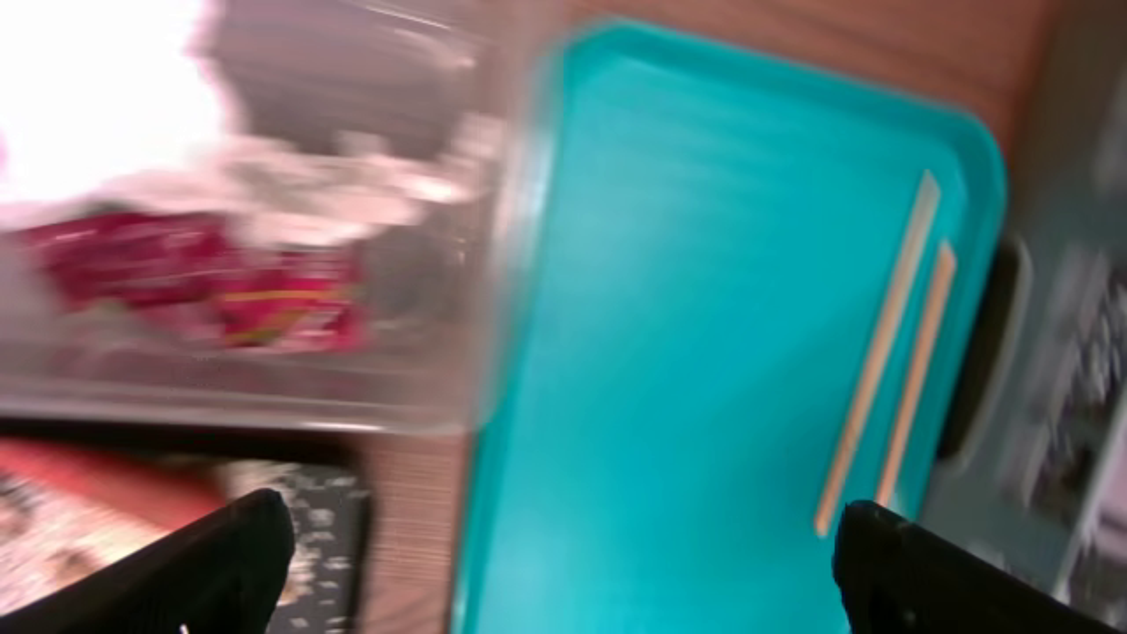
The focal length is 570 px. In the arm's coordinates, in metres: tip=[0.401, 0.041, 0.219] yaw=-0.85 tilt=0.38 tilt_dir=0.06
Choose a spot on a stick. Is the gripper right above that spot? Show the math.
Stick: pixel (925, 205)
Where the gripper would land: (465, 315)
Error right in the image ≈ 0.288 m
Error up in the image ≈ 0.065 m
Image right, in the arm's axes = (cos(yaw), sin(yaw)) = (cos(-0.85), sin(-0.85)) = (0.660, -0.751)
Image up, in the arm's axes = (-sin(yaw), cos(yaw)) = (0.751, 0.660)
Move = error right × image right + error up × image up = 0.288 × (0.660, -0.751) + 0.065 × (0.751, 0.660) = (0.239, -0.173) m
Target = tip + move = (0.401, 0.041) + (0.239, -0.173) = (0.640, -0.132) m
Distance to move = √(0.239² + (-0.173)²) = 0.295 m
Lined up (within 0.02 m)? 0.295 ≥ 0.02, so no
